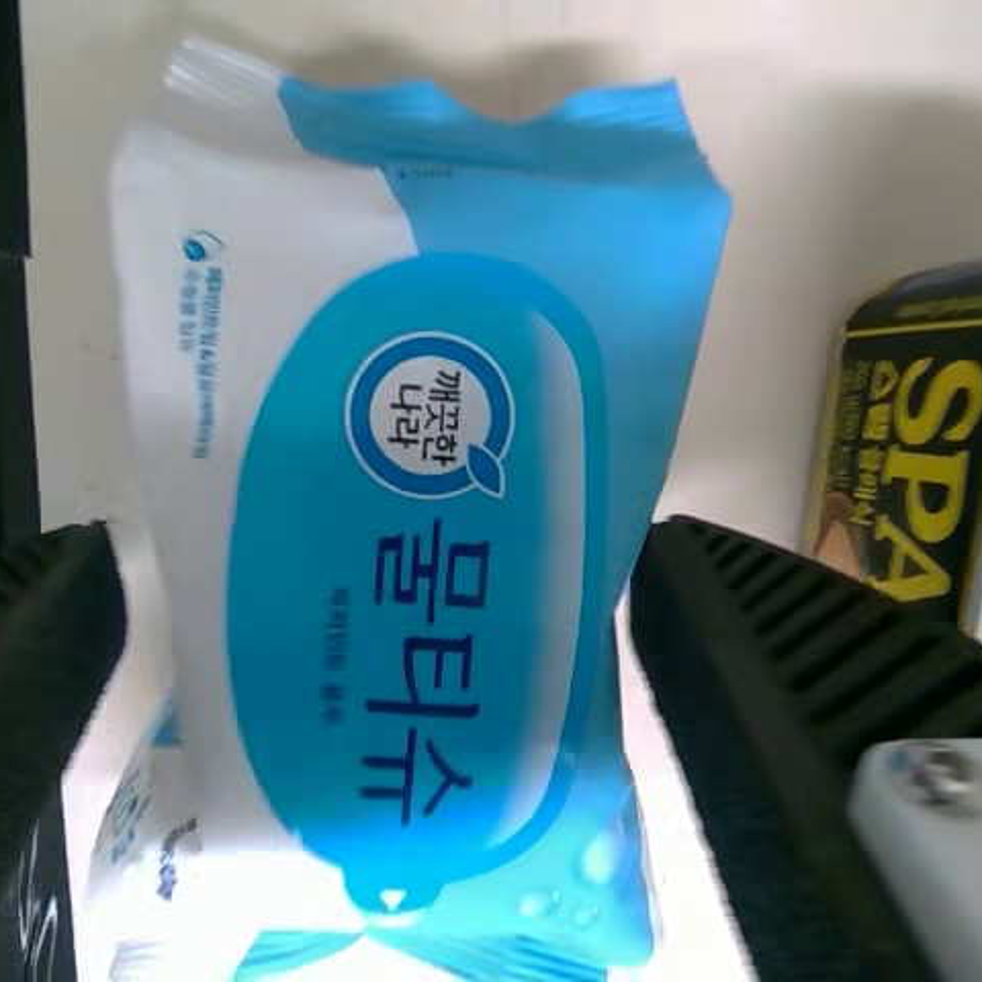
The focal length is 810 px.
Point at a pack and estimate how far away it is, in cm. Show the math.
Pixel: (416, 473)
Edge pixels: (144, 491), (641, 536)
Span in pixels = √((641 - 144)² + (536 - 491)²) = 499 px
Real span ≈ 6.1 cm
Depth = focal length × real span / span in pixels = 810 × 6.1 / 499 = 9.9 cm
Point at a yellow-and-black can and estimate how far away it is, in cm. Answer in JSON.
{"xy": [925, 430], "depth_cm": 13.2}
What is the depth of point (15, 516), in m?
0.15
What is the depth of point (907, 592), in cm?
13.2
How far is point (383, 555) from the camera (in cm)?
10.0
